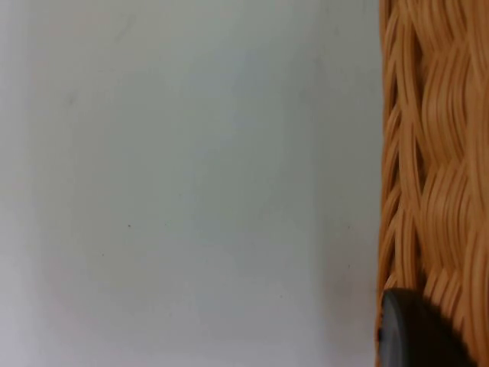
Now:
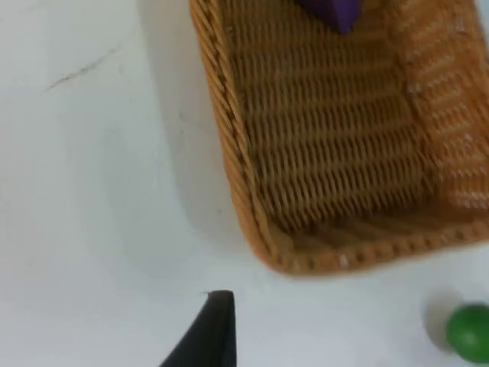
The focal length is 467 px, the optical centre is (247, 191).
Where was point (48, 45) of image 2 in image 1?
out of view
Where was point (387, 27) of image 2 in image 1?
out of view
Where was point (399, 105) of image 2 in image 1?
out of view
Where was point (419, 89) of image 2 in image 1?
out of view
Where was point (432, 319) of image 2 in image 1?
out of view
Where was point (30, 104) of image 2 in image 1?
out of view
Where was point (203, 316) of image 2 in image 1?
on the gripper
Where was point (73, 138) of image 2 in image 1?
out of view
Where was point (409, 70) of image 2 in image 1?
out of view
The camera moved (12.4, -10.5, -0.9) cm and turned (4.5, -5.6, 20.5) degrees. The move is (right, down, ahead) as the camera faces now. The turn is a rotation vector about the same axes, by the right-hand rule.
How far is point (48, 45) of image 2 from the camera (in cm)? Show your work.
In image 1: out of view, so can't triangulate
Depth by eye ≈ 32.2 cm
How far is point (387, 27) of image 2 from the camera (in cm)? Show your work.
In image 1: out of view, so can't triangulate
Depth by eye ≈ 39.1 cm
